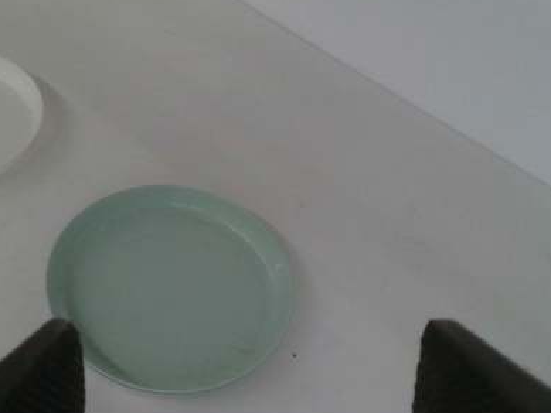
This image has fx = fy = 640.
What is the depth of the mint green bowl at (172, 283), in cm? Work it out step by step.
Physical size ≈ 18.6 cm
Edges: (47, 289), (292, 289)
Apparent size = 292 − 47 = 245 px
Depth = focal length × physical size ÷ apparent size = 640 × 18.6 ÷ 245 = 48.6 cm
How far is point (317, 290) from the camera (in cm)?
52.3
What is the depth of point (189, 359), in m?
0.464
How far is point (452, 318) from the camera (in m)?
0.522
